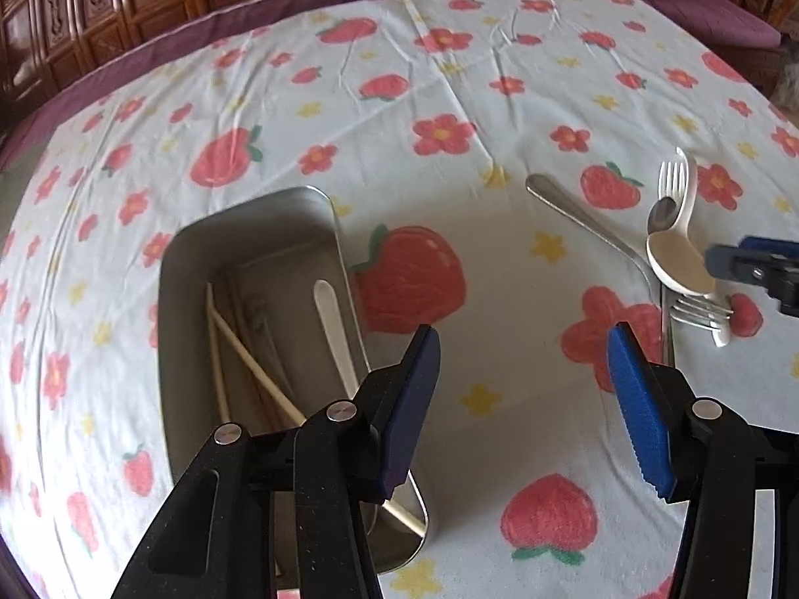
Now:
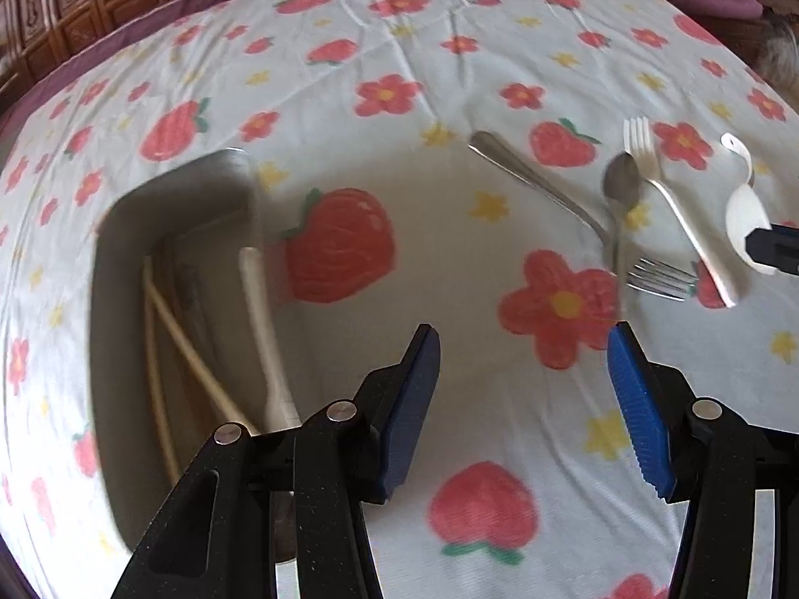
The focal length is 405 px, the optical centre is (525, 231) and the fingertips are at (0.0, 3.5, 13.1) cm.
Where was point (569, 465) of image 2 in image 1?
[624, 476]
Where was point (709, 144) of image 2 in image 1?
[739, 185]
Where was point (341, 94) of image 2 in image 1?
[398, 131]
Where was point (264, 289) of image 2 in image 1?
[340, 321]
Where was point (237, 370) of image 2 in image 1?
[314, 398]
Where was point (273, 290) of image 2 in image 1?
[353, 323]
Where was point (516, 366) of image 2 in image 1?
[579, 391]
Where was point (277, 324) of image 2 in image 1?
[358, 355]
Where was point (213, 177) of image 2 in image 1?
[287, 212]
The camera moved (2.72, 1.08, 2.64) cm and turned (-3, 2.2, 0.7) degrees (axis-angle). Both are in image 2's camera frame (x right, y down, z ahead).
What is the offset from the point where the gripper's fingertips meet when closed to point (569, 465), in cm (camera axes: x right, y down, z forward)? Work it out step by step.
Match in image 1: (624, 476)
Lens distortion: too large to triangulate
Estimated depth ≈ 16.9 cm
Right of the camera ≈ 2.1 cm
Down from the camera ≈ 11.1 cm
Offset = (right, down, depth) − fingertips = (2.1, 11.1, 16.9) − (0.0, 3.5, 13.1) = (2.1, 7.6, 3.8) cm
Between the fingers? no
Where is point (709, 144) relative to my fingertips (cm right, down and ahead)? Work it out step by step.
Match in image 1: (739, 185)
Lens distortion: too large to triangulate
Estimated depth ≈ 31.7 cm
Right of the camera ≈ 15.8 cm
Down from the camera ≈ -7.5 cm
Offset = (right, down, depth) − fingertips = (15.8, -7.5, 31.7) − (0.0, 3.5, 13.1) = (15.8, -11.0, 18.6) cm
Between the fingers? no
